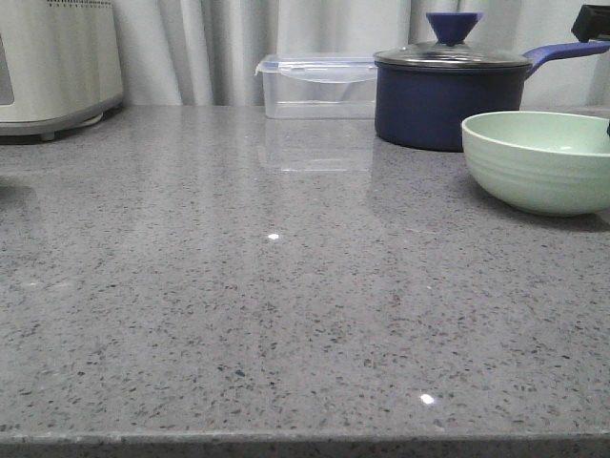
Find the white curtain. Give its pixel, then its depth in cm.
(175, 52), 78.8 cm
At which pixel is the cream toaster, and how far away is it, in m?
(61, 70), 0.519 m
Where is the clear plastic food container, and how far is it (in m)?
(276, 71), 0.619 m
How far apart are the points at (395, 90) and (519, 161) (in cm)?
22.7
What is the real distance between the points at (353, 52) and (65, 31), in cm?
41.9
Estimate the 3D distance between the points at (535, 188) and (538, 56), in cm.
35.1
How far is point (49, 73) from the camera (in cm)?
50.4
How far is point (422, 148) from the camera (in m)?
0.50
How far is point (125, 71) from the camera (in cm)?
72.7
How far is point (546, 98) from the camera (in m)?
0.77
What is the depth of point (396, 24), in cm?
70.7
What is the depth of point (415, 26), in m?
0.75
